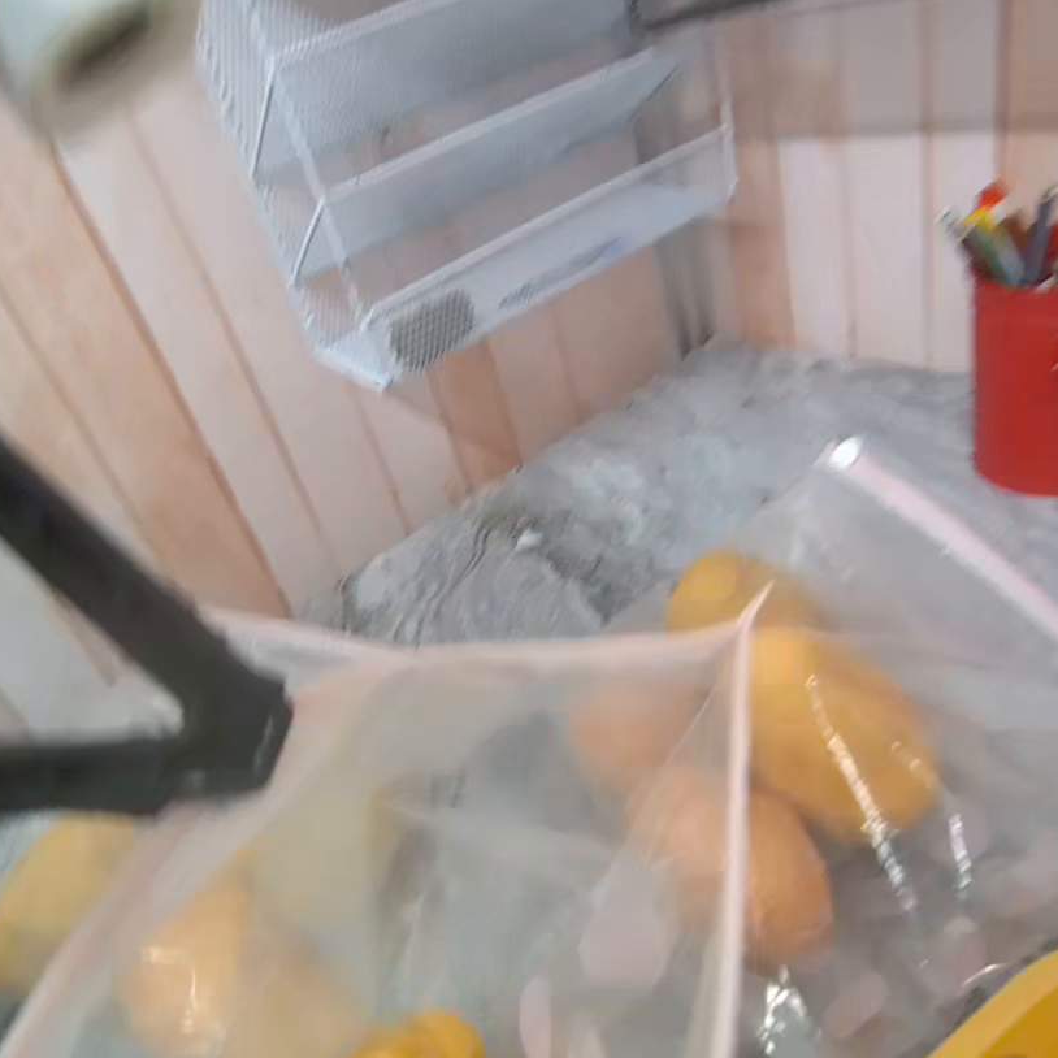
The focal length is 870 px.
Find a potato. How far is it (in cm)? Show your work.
Location: (840, 753)
Edges: (781, 795), (882, 672)
Apparent size = √((882 - 781)² + (795 - 672)²) = 159 px
Real size ≈ 5.9 cm
Depth = focal length · real size / apparent size = 870 · 5.9 / 159 = 32.3 cm
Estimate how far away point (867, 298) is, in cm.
70.7
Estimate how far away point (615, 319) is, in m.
0.818
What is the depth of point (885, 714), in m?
0.326
